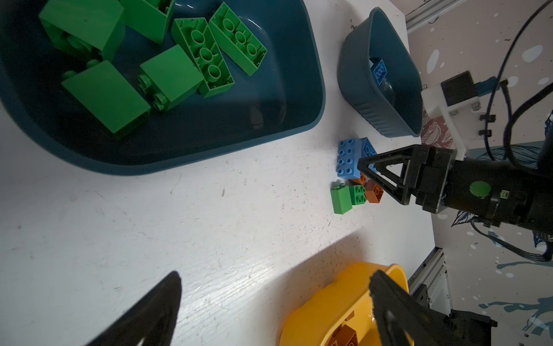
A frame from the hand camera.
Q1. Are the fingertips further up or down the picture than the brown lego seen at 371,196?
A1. Down

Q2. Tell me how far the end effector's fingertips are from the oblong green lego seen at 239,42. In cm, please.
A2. About 22.1 centimeters

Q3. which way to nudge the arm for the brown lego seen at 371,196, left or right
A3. Right

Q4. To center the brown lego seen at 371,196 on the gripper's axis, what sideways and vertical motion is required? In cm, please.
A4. 19.0 centimeters right / 12.6 centimeters down

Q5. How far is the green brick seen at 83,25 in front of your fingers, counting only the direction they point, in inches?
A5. About 3.8 inches

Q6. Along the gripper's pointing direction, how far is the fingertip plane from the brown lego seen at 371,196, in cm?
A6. About 25.0 centimeters

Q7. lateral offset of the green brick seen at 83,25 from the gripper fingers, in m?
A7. 0.127 meters left

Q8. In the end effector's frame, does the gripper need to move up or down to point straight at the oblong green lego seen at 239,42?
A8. Up

